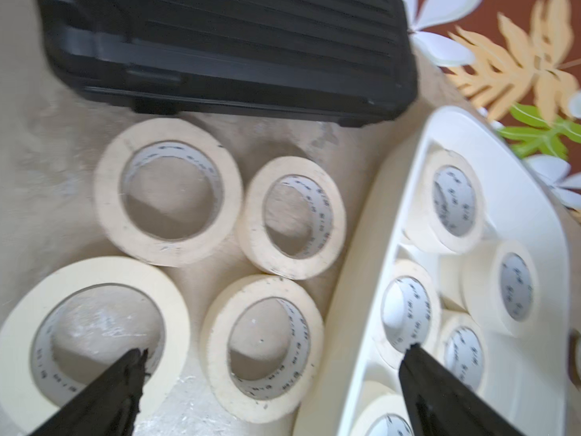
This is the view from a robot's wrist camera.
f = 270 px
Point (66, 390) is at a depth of 18.6 cm.
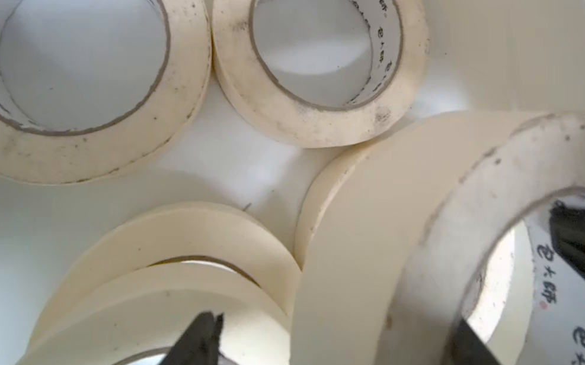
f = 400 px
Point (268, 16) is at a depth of 22.0 cm.
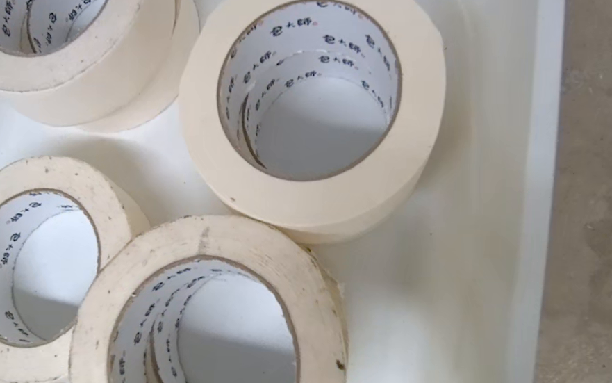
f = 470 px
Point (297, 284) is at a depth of 18.8 cm.
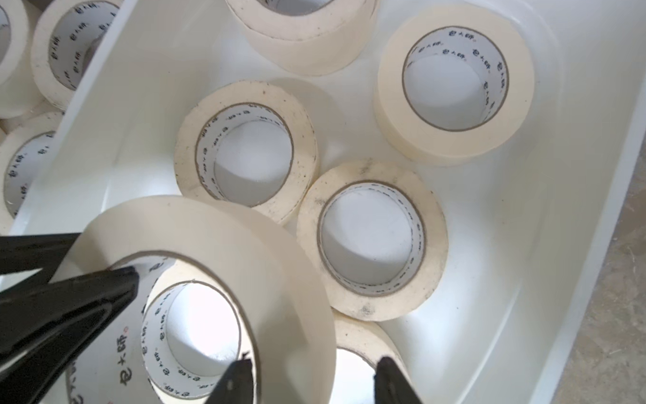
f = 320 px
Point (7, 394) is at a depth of 10.2 cm.
